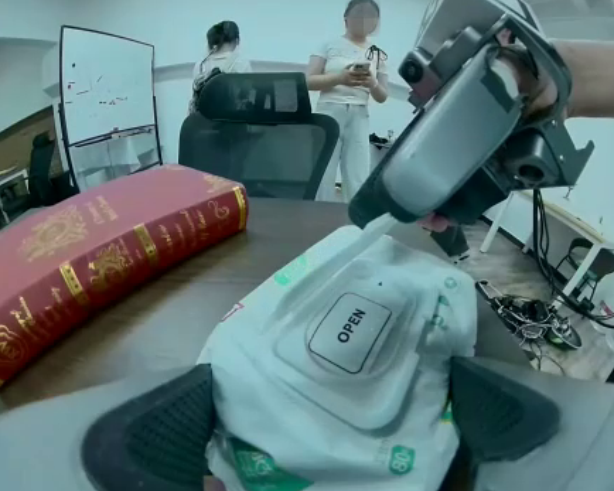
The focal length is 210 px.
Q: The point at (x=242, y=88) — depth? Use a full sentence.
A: From the lens, the point at (x=242, y=88) is about 59.1 centimetres away.
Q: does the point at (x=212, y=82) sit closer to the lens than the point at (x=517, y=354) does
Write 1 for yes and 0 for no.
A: 0
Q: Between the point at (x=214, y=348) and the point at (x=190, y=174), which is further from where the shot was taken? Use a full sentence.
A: From the camera's viewpoint, the farther of the point at (x=190, y=174) and the point at (x=214, y=348) is the point at (x=190, y=174).
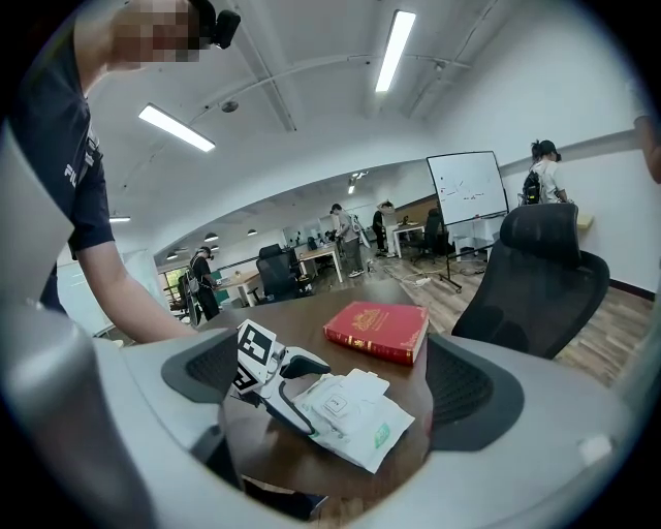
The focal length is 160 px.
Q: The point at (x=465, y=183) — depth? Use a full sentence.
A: From the lens, the point at (x=465, y=183) is about 158.9 centimetres away.
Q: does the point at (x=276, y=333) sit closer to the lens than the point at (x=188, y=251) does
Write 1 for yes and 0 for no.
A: 1
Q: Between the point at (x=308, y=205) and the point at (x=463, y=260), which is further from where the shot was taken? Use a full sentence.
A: From the camera's viewpoint, the farther of the point at (x=463, y=260) and the point at (x=308, y=205) is the point at (x=308, y=205).
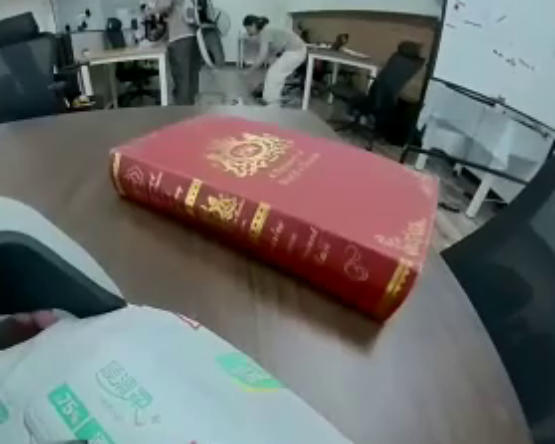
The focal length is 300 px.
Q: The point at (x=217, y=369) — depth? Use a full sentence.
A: From the lens, the point at (x=217, y=369) is about 12.0 centimetres away.
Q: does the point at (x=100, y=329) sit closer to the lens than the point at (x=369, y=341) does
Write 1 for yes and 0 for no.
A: 1
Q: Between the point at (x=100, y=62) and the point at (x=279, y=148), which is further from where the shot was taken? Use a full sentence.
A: From the camera's viewpoint, the farther of the point at (x=279, y=148) and the point at (x=100, y=62) is the point at (x=100, y=62).
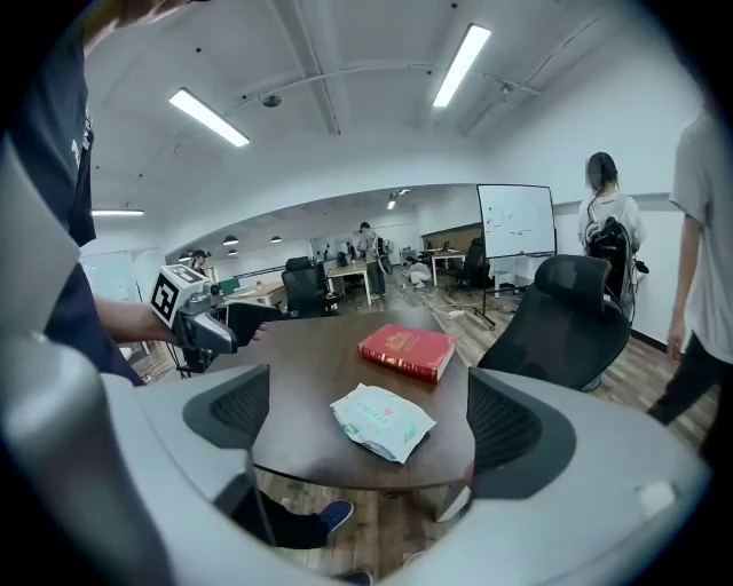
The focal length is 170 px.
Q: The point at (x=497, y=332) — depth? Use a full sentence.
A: From the lens, the point at (x=497, y=332) is about 176.0 centimetres away.
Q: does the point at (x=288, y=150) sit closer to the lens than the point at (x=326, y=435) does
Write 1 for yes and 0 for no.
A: 0
